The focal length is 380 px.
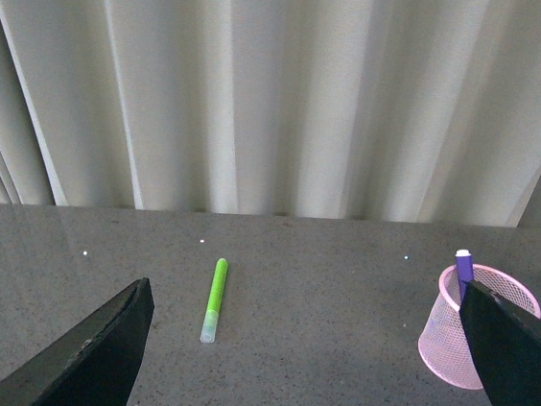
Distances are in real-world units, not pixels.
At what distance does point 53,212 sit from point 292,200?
1.321ft

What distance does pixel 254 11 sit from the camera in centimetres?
48.3

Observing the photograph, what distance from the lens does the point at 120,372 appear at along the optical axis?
0.269 ft

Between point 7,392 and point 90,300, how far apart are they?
0.452 metres

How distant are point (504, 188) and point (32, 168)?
0.787 meters

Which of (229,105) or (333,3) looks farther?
(229,105)

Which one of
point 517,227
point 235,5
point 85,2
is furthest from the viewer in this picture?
point 517,227

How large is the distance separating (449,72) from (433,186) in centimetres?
18.8

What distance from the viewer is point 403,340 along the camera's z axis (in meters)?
0.438

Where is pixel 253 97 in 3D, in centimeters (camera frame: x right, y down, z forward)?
(-2.4, -14.8, 54.3)

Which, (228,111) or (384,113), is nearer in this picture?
(228,111)

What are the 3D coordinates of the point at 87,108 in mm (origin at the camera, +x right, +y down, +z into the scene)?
(-283, -145, 593)

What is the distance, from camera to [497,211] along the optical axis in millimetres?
660

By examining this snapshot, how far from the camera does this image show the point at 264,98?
0.551m

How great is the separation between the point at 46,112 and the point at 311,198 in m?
0.425

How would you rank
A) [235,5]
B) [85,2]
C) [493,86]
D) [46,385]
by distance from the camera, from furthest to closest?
1. [493,86]
2. [85,2]
3. [235,5]
4. [46,385]

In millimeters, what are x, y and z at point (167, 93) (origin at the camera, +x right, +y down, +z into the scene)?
(-153, -162, 570)

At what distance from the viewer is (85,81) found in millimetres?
572

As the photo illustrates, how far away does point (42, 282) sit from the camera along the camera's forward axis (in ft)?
1.609

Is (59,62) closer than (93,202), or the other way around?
(59,62)

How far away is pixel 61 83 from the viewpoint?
1.816 feet

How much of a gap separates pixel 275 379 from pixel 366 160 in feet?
1.293

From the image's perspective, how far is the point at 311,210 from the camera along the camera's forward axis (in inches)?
25.95
